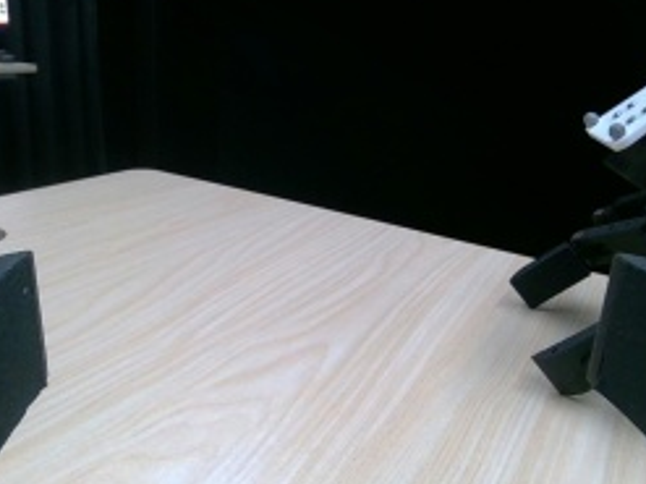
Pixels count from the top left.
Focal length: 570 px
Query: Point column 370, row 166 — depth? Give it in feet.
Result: 4.6
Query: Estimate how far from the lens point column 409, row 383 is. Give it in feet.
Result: 0.9
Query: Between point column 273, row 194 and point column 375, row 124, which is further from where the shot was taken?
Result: point column 273, row 194
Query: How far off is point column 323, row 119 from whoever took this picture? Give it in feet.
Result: 4.8
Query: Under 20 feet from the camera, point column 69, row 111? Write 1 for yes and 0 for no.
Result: 1
